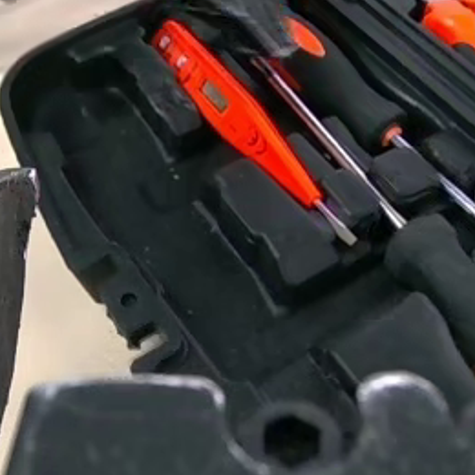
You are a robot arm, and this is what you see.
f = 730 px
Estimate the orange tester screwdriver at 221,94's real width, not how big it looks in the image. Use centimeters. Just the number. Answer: 1.6
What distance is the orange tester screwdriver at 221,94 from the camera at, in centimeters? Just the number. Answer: 26.7
